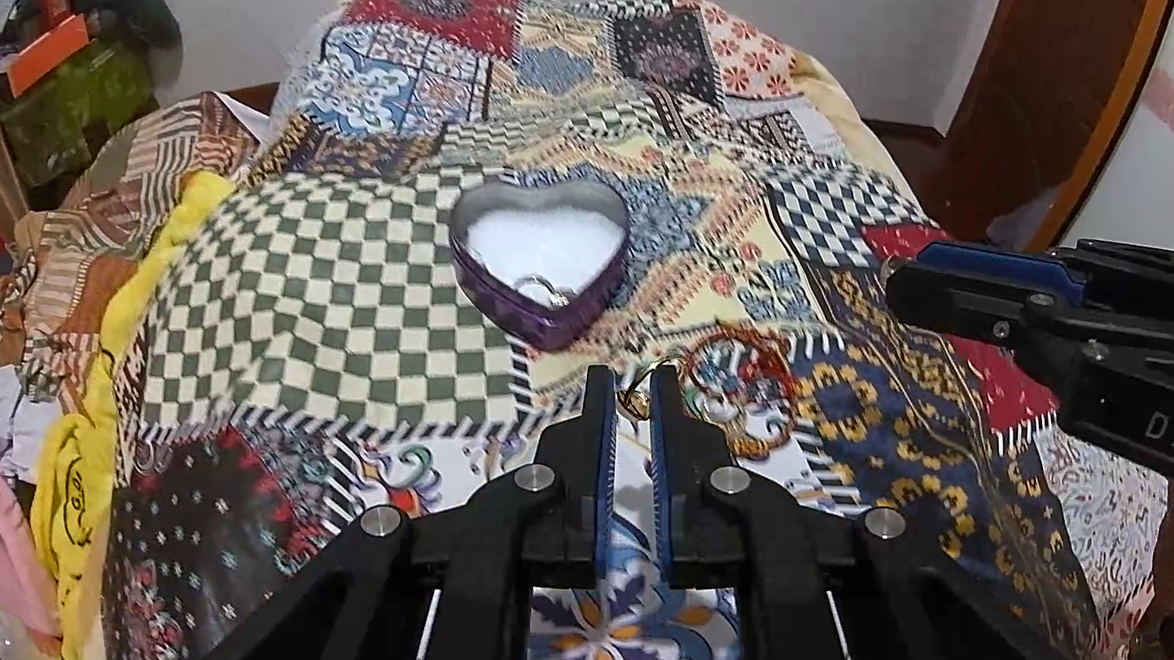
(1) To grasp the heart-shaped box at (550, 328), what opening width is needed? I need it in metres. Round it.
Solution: 0.09 m
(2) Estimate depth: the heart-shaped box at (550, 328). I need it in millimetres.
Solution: 241 mm
